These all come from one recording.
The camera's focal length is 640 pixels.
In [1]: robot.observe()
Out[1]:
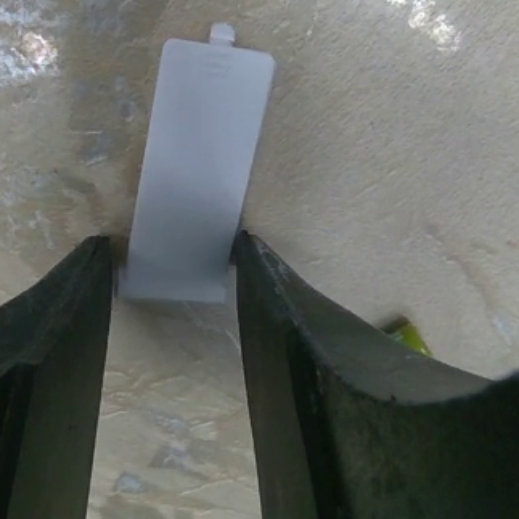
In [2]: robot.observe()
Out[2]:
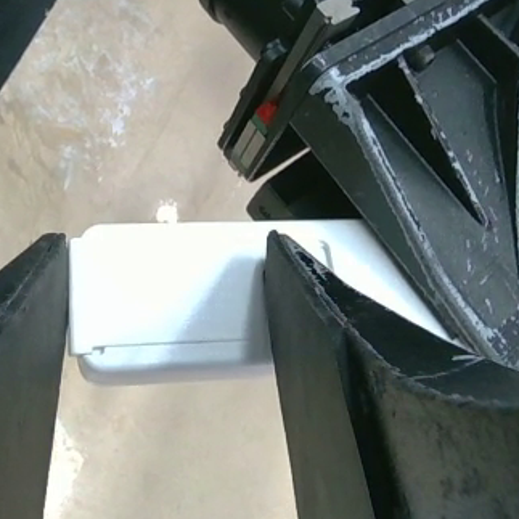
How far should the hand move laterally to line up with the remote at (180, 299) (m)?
right 0.002m
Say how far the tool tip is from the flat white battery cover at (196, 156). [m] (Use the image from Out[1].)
0.024m
